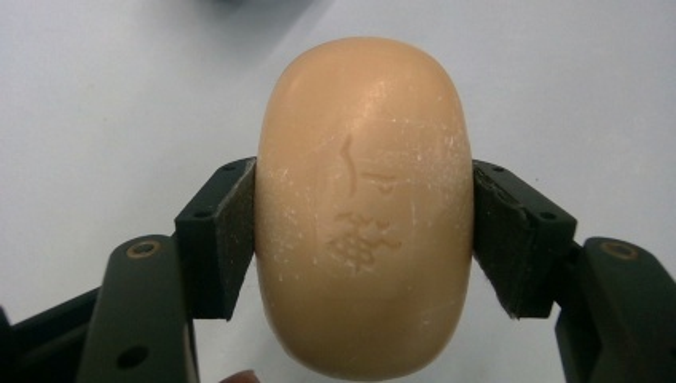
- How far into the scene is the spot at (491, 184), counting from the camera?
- The range from the camera to the spot at (491, 184) is 9.3 centimeters.
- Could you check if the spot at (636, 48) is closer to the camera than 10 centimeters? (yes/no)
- no
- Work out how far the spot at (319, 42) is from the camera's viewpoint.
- The estimated depth of the spot at (319, 42) from the camera is 20.2 centimeters.
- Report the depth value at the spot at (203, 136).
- The estimated depth of the spot at (203, 136) from the camera is 19.6 centimeters.
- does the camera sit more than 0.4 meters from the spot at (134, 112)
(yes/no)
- no
